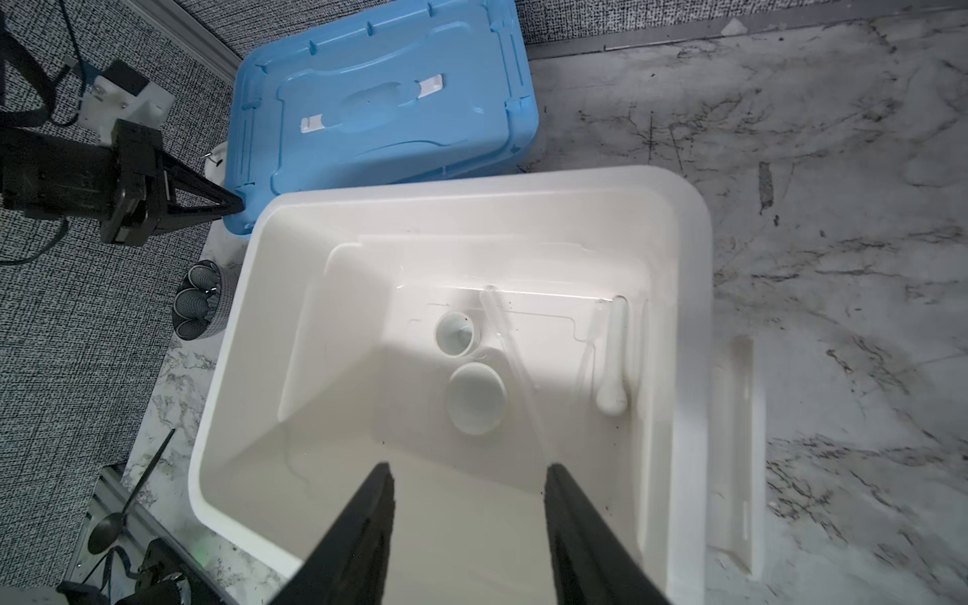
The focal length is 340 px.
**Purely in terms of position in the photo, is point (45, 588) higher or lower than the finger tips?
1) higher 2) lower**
2) lower

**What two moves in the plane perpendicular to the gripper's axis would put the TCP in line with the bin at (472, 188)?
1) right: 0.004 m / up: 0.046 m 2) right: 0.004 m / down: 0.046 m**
1) right: 0.004 m / up: 0.046 m

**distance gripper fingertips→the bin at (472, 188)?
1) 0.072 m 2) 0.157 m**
2) 0.157 m

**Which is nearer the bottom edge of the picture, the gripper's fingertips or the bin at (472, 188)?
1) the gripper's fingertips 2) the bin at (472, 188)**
1) the gripper's fingertips

